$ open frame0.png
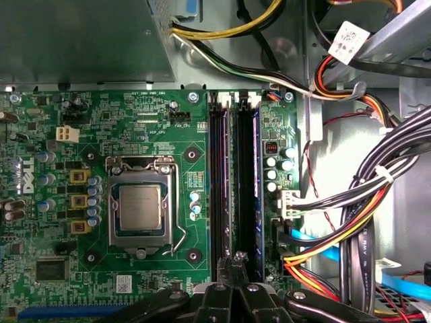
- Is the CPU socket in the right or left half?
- Left
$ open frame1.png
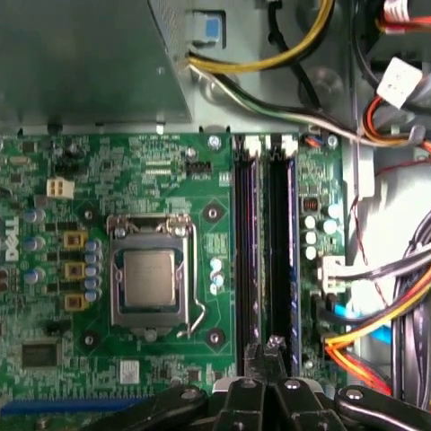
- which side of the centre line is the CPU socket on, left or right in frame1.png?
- Left
